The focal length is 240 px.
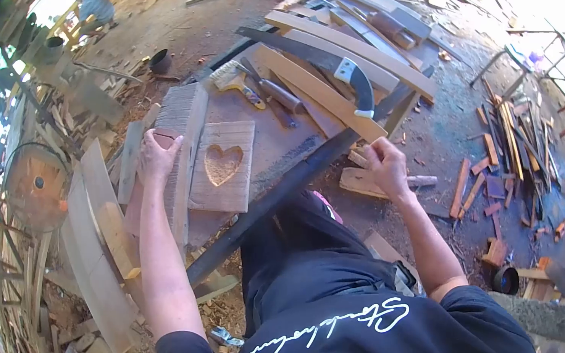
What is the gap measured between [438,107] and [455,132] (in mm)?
212

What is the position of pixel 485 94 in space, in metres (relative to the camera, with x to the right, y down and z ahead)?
(1.491, -0.675, 1.197)

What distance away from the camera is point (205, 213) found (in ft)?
1.755

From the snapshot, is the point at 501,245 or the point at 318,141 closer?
the point at 318,141

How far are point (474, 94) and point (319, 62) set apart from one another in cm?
148.7

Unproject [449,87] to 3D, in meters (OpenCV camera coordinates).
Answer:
(1.152, -0.673, 1.272)

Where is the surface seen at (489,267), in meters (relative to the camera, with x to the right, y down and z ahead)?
(1.209, 0.519, 0.901)

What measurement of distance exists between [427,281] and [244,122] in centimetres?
53.1

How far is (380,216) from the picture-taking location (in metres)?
1.099

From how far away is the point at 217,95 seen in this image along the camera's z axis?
2.051 feet

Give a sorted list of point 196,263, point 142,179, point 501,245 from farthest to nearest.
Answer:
point 501,245 > point 196,263 > point 142,179

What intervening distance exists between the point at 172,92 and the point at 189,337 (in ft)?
1.862

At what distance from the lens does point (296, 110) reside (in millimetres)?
571

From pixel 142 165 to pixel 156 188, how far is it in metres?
0.076

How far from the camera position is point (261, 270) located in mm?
508

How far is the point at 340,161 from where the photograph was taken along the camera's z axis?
48.00 inches

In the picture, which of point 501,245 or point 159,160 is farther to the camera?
point 501,245

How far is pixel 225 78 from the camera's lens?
0.618 meters

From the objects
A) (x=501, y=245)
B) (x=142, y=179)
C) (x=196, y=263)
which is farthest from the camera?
(x=501, y=245)

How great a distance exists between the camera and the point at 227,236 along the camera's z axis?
52.3 centimetres

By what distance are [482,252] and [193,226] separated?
1422 mm

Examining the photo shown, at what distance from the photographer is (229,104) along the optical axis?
611 millimetres

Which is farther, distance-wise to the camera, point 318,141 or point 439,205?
point 439,205
